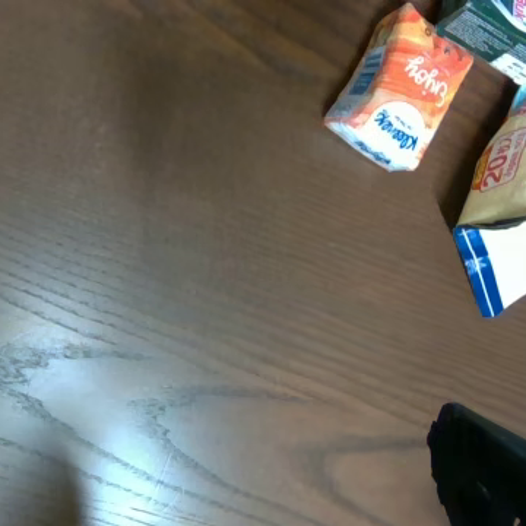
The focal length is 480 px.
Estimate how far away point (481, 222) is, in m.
0.271
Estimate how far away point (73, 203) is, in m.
0.264
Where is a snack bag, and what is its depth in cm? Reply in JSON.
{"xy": [386, 116], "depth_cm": 24.7}
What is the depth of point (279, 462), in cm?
30.8
